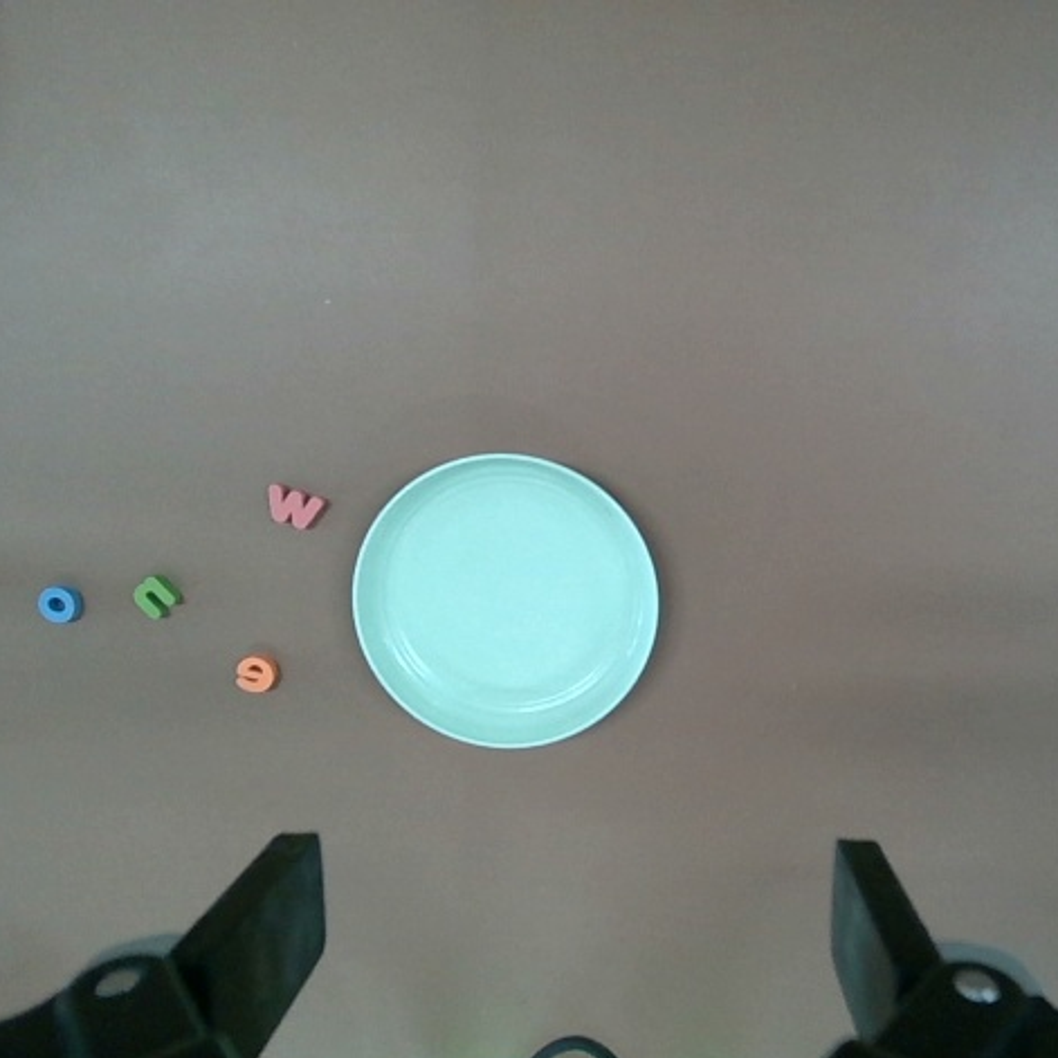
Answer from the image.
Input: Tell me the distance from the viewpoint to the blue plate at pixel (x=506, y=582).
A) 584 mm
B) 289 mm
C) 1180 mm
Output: A)
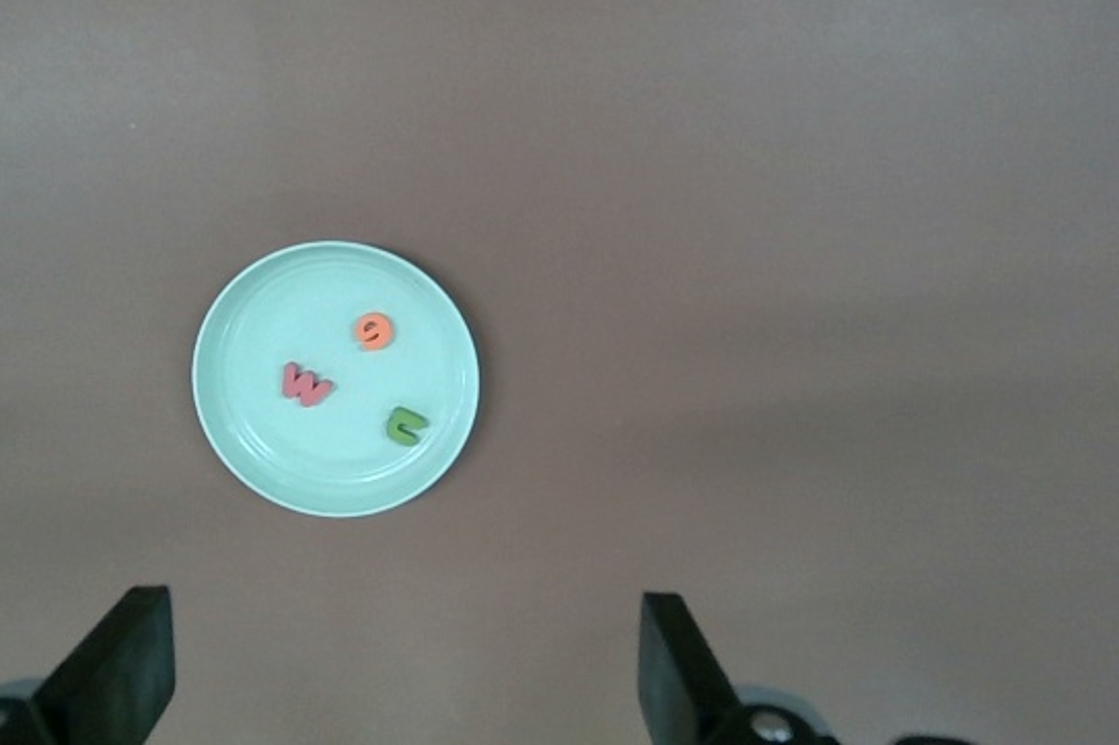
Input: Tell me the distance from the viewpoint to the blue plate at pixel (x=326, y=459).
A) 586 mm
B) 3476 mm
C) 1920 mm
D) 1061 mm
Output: A)
